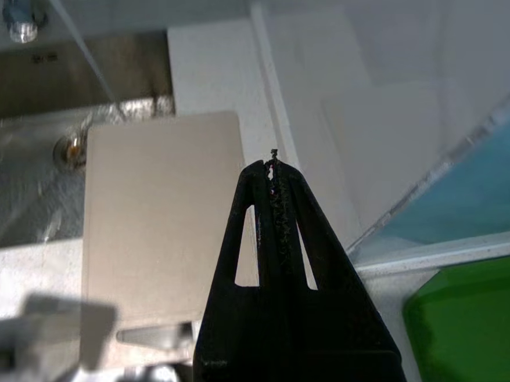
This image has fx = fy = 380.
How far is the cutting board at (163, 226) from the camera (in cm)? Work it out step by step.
True size ~ 37.2 cm
Opposite edges: (161, 361), (165, 118)
Size in pixels = sqrt((165 - 161)**2 + (361 - 118)**2) = 243 px
Distance = focal length * true size / size in pixels = 380 * 37.2 / 243 = 58.2 cm
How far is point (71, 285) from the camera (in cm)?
53.9
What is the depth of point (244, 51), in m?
0.72
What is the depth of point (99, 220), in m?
0.56
